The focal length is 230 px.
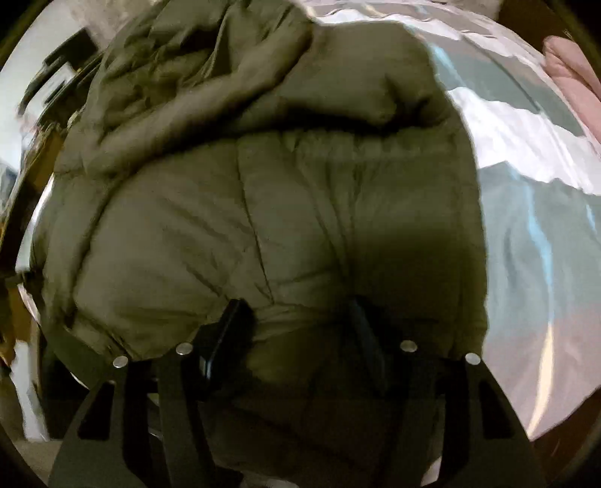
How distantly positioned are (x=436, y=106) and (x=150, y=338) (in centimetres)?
29.0

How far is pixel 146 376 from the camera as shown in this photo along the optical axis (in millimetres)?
61

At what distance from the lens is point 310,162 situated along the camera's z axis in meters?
0.168

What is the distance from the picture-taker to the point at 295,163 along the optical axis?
171mm

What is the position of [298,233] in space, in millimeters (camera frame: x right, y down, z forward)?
(0, -6, 137)

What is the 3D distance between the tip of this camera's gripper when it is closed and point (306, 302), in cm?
0.8

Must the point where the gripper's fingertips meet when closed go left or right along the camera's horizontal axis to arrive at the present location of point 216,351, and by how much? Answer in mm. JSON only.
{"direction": "left", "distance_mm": 31}

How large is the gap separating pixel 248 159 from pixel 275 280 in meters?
0.105

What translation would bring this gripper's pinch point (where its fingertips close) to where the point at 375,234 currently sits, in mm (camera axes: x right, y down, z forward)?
(45, -42, 1)

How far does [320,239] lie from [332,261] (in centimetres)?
1.5

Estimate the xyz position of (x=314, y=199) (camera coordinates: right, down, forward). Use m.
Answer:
(0.011, -0.029, 0.147)

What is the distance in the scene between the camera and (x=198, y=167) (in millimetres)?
175

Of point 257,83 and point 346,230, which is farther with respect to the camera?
point 257,83

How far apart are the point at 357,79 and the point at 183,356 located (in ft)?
0.716

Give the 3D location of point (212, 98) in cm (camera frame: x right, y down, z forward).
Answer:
(-7.6, -13.1, 16.6)

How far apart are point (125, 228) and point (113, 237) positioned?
18 mm

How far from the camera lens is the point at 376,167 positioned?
0.506 feet

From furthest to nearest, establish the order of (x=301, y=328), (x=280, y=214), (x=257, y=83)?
(x=257, y=83) → (x=280, y=214) → (x=301, y=328)

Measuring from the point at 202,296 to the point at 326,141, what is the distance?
15.1cm

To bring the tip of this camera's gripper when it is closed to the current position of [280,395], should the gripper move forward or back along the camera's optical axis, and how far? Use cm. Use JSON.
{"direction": "back", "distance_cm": 2.8}

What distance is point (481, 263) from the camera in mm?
115

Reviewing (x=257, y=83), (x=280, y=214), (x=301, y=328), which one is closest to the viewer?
(x=301, y=328)

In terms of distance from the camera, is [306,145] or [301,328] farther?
[306,145]

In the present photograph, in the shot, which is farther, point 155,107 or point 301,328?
point 155,107

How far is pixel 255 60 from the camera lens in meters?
0.161

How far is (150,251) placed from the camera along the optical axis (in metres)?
0.138

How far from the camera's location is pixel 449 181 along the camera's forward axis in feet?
0.451
